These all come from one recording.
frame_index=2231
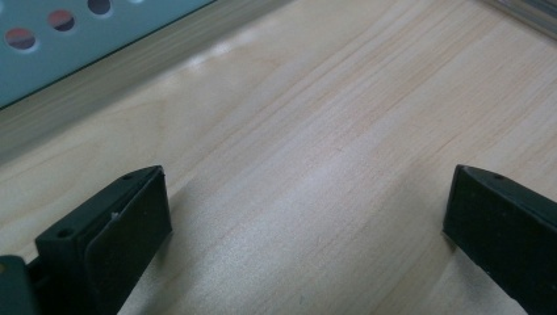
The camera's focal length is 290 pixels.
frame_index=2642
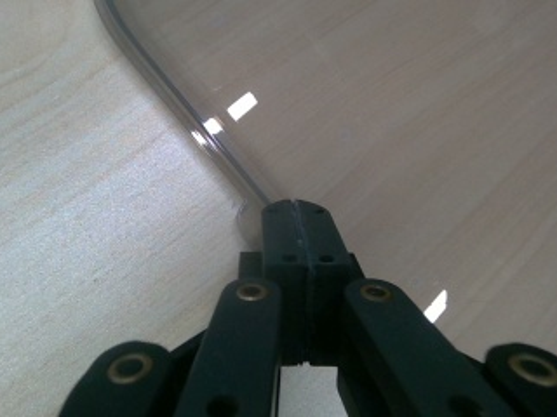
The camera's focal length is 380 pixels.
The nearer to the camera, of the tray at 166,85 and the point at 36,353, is the point at 36,353.
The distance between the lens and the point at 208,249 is 11.4 cm.
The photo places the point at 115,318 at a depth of 10.4 cm.
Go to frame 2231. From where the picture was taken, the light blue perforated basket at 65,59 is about 11.7 cm away.
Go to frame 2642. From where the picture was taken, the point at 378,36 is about 14.3 cm away.
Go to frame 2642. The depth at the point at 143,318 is 10.6 cm.
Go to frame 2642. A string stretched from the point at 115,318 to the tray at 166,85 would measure 7.2 cm.
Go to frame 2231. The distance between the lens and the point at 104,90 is 12.2 cm.
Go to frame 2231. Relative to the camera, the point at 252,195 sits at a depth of 10.2 cm.
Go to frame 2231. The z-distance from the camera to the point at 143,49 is 13.3 cm.
